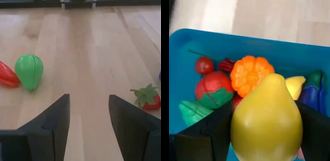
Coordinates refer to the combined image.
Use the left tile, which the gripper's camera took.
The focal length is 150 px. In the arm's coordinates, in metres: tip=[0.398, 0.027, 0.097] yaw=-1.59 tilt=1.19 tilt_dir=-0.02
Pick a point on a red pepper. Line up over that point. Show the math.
Red pepper: at (0, 72)
Spot straight below the gripper: (83, 156)
Offset right in the picture: about -0.144 m
Offset up in the picture: about 0.133 m
Picture right, in the arm's axes = (cos(yaw), sin(yaw)) = (cos(-1.59), sin(-1.59)) = (-0.019, -1.000)
Picture up, in the arm's axes = (-sin(yaw), cos(yaw)) = (1.000, -0.019)
Move = offset right * picture right + offset up * picture up = -0.144 * (-0.019, -1.000) + 0.133 * (1.000, -0.019) = (0.136, 0.141) m
New position = tip + move = (0.398, 0.027) + (0.136, 0.141) = (0.534, 0.168) m
Distance to move = sqrt(0.136^2 + 0.141^2) = 0.196 m
Already lined up (within 0.02 m)? 0.196 >= 0.02, so no
